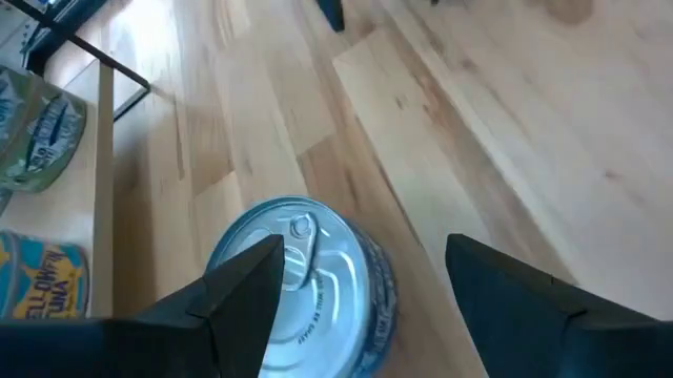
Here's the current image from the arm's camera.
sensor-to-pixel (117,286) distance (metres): 0.24
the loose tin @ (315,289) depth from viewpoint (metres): 0.13
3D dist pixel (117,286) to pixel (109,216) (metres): 0.06
